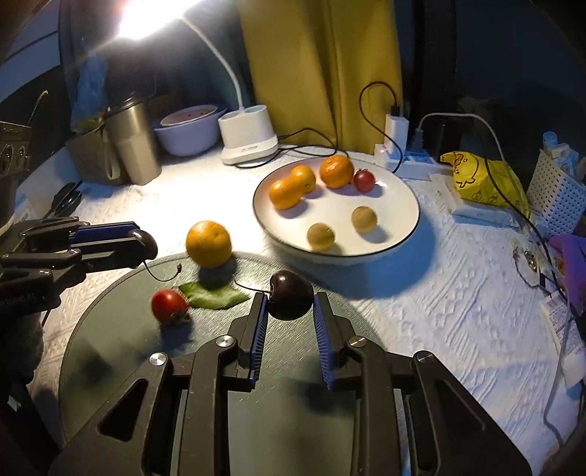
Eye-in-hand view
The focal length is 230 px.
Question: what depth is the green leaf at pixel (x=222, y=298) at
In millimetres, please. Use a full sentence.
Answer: Relative to the camera, the green leaf at pixel (x=222, y=298) sits at a depth of 179 millimetres.

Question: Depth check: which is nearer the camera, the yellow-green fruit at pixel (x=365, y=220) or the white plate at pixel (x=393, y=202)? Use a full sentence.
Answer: In this photo, of the yellow-green fruit at pixel (x=365, y=220) and the white plate at pixel (x=393, y=202), the one closer to the camera is the yellow-green fruit.

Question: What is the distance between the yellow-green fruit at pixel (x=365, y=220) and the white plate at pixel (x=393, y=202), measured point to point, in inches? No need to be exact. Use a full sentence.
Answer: Measured point to point, the yellow-green fruit at pixel (x=365, y=220) and the white plate at pixel (x=393, y=202) are 3 inches apart.

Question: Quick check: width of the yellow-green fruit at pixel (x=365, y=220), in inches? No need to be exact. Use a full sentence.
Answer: The real-world width of the yellow-green fruit at pixel (x=365, y=220) is close to 1 inch.

